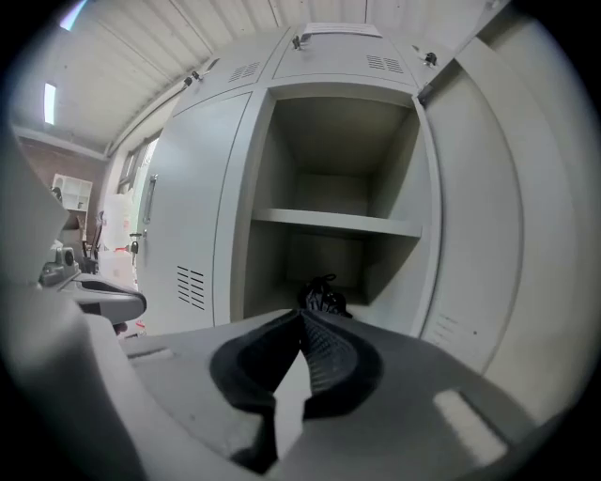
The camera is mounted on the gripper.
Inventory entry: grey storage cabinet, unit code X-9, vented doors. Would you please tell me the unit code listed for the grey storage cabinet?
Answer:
X-9
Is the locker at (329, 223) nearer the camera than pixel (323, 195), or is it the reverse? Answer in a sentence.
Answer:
In this photo, of the locker at (329, 223) and pixel (323, 195), the one closer to the camera is the locker at (329, 223).
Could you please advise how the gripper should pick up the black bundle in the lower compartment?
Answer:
Grasp it gently by its gathered top and lift it straight out, keeping clear of the shelf above.
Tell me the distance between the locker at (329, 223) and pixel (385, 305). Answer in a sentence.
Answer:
Taking depth into account, the locker at (329, 223) and pixel (385, 305) are 23.1cm apart.
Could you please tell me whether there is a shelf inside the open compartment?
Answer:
Yes, there is.
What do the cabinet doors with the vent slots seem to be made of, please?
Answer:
Painted metal
